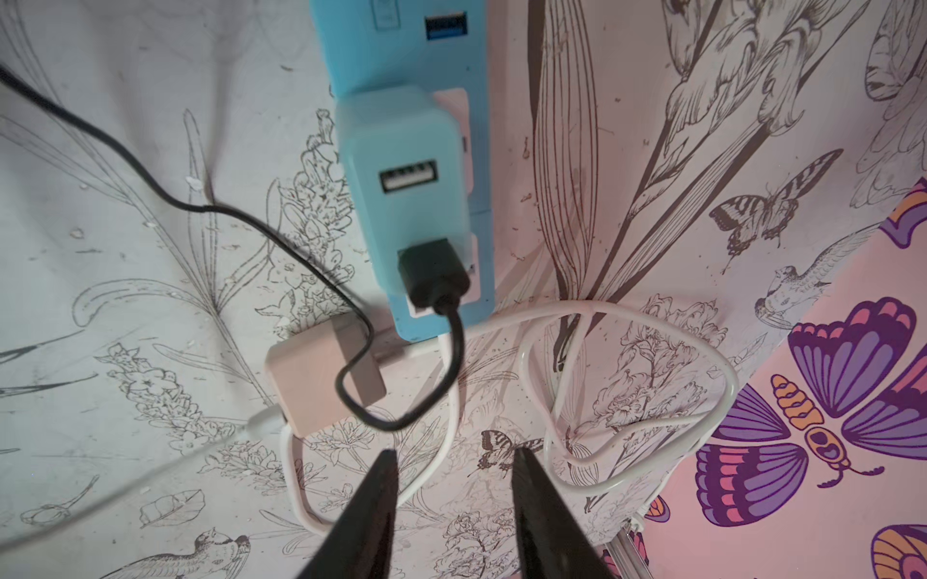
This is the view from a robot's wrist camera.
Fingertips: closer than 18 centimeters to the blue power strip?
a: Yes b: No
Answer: a
